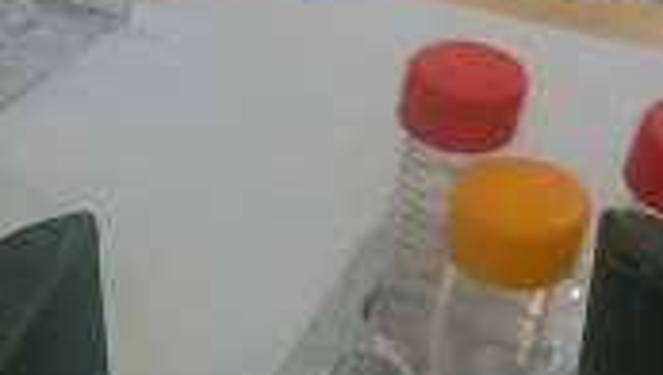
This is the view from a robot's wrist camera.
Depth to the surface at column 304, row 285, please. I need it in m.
0.292 m

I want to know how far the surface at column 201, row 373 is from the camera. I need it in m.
0.258 m

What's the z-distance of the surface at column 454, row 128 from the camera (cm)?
14.3 cm

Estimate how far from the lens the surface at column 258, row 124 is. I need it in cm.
36.9 cm

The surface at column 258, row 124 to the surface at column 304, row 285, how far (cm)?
10.2 cm

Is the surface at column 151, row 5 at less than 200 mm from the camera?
no

